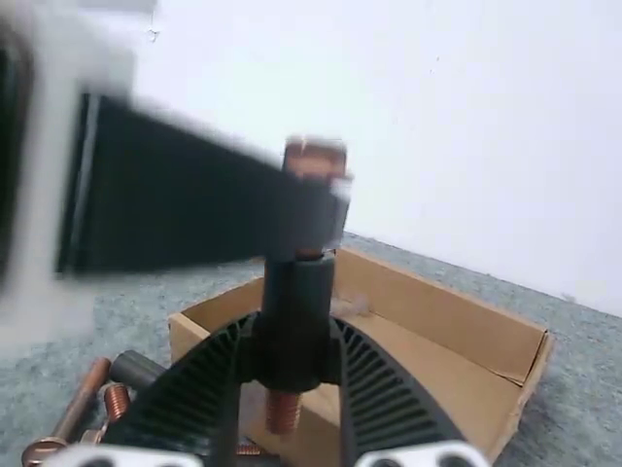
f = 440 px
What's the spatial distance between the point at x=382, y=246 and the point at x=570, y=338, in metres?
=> About 0.205 metres.
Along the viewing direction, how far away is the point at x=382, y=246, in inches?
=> About 19.5 inches.
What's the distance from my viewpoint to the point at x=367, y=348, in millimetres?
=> About 108 millimetres.
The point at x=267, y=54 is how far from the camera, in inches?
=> About 20.3 inches.
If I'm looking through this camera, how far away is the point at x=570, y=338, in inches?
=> About 14.1 inches.
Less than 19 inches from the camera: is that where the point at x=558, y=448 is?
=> Yes.
